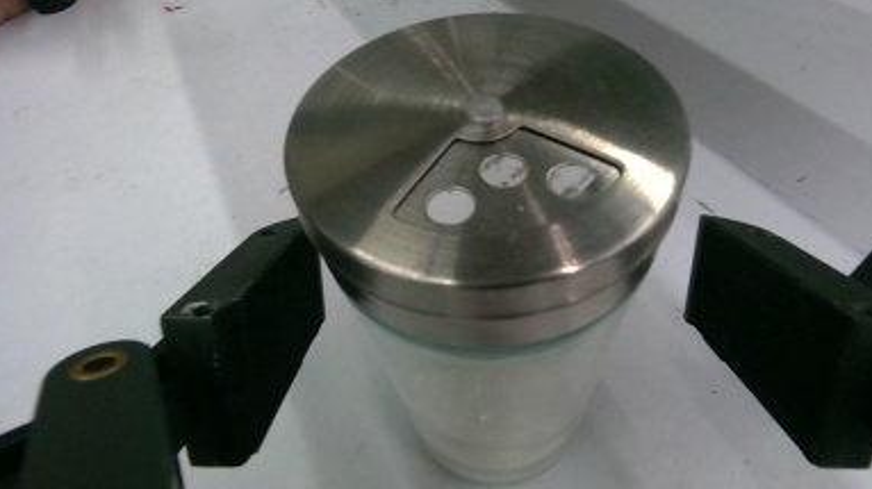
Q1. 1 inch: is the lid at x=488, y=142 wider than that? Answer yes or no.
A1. Yes.

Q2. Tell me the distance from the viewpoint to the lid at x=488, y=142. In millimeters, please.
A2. 57 millimeters.

